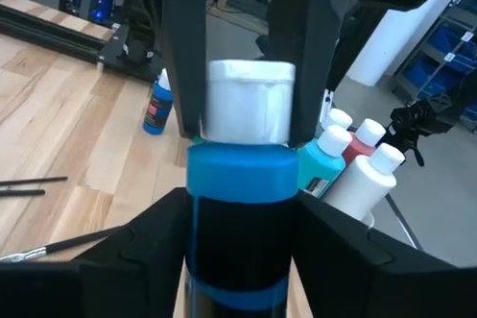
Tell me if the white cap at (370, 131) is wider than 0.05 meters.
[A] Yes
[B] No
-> B
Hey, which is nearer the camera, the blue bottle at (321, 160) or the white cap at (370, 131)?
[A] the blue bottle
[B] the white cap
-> A
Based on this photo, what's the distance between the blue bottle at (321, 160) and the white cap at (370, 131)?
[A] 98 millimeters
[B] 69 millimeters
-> A
